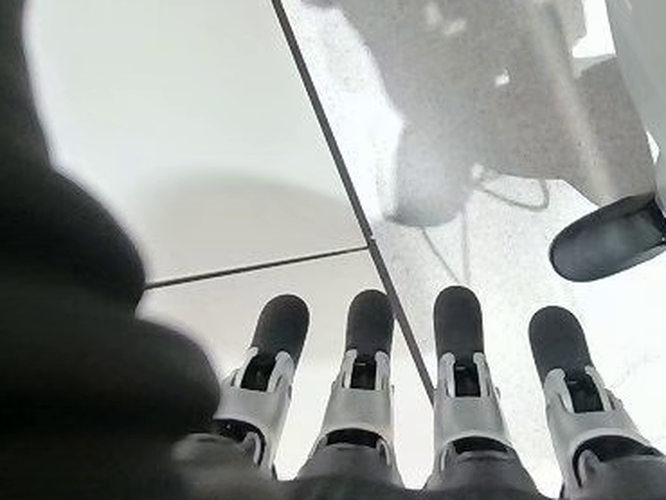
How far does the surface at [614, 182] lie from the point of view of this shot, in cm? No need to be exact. 53 cm
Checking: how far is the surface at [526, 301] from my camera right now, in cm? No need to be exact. 56 cm
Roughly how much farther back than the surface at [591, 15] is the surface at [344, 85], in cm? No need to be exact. 8 cm
